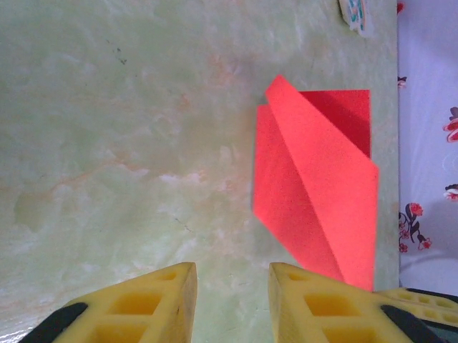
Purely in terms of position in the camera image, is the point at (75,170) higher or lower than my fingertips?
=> higher
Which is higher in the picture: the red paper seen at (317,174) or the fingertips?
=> the red paper seen at (317,174)
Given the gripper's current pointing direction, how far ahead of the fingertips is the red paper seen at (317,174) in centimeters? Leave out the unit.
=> 11.5
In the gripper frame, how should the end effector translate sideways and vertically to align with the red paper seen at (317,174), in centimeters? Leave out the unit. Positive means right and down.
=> (6.3, 3.3)
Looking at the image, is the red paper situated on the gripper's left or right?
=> right
